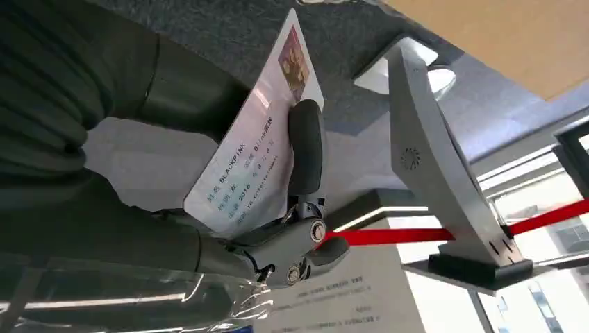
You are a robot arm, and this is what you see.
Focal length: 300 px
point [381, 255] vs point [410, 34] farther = point [381, 255]
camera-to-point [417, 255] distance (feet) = 10
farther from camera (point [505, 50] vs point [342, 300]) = point [342, 300]
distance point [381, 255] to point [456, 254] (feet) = 7
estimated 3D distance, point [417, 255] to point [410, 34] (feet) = 8
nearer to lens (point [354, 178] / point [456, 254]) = point [456, 254]
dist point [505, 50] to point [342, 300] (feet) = 12
